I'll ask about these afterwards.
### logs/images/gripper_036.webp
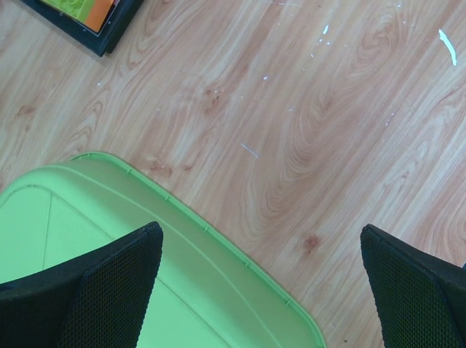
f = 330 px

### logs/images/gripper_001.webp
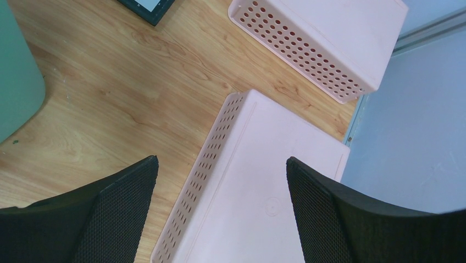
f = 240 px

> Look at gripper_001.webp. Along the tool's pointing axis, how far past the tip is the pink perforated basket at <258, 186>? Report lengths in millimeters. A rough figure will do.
63 mm.
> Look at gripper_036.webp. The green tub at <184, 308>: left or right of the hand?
Left.
